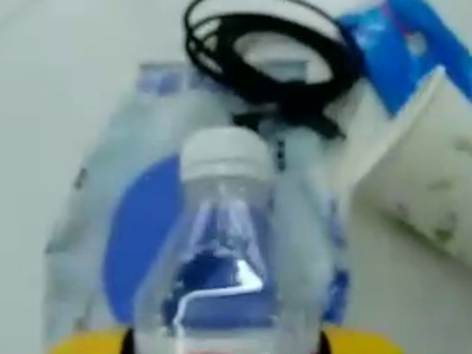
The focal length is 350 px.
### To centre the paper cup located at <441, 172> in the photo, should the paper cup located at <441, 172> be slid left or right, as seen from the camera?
Left.

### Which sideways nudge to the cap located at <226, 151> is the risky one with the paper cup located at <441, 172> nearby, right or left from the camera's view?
Right.

